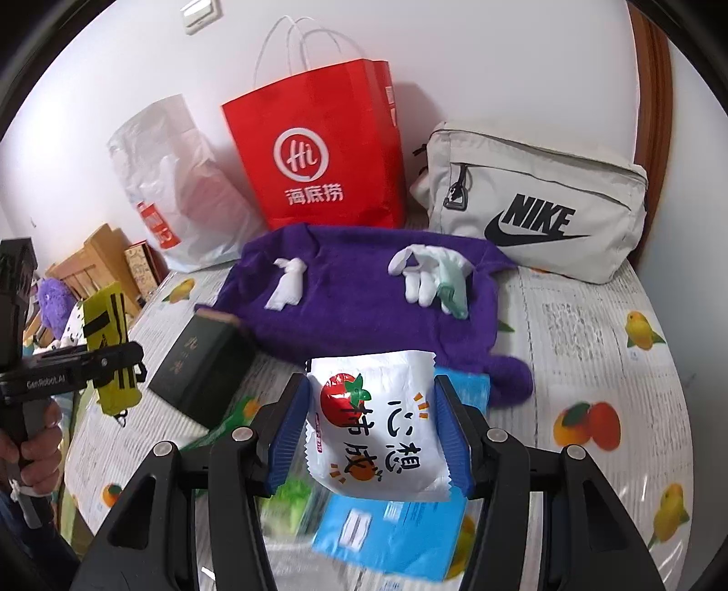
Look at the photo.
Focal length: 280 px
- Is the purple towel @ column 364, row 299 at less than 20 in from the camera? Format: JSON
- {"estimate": true}
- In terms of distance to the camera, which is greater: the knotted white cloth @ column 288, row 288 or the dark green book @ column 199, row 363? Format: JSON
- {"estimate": "knotted white cloth"}
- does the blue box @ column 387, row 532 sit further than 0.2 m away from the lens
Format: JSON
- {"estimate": false}
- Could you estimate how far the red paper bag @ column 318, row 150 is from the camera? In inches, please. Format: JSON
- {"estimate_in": 12.9}
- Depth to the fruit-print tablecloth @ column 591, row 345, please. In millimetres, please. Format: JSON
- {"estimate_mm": 242}
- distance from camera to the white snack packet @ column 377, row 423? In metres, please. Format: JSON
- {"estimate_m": 0.101}
